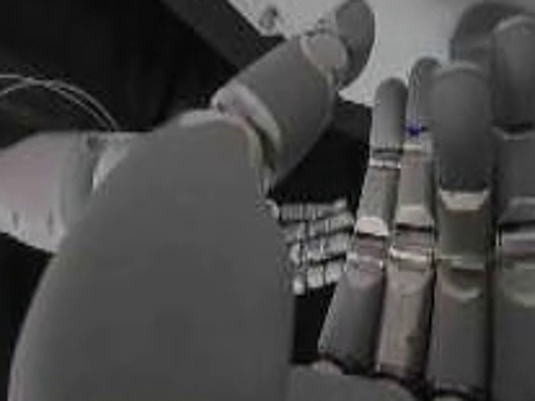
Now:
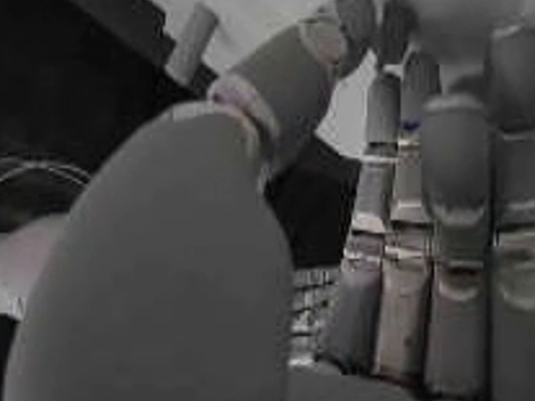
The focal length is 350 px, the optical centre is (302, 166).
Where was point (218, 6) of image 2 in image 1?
out of view
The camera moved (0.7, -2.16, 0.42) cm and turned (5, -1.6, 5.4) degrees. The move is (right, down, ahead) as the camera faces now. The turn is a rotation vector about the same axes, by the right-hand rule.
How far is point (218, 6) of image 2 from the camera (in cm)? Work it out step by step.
In image 1: out of view, so can't triangulate
Depth ≈ 17.2 cm
